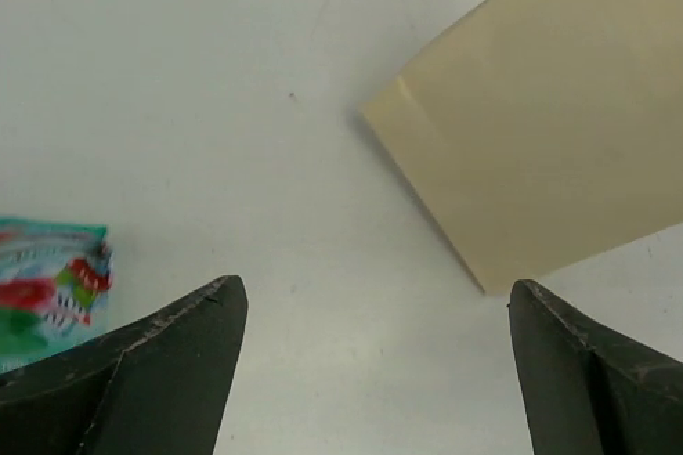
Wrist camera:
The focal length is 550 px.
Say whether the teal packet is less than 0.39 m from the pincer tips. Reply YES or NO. YES
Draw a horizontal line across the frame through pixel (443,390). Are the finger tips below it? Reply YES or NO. NO
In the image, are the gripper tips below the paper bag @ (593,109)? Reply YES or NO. YES
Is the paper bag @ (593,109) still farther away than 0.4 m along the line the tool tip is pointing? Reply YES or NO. NO
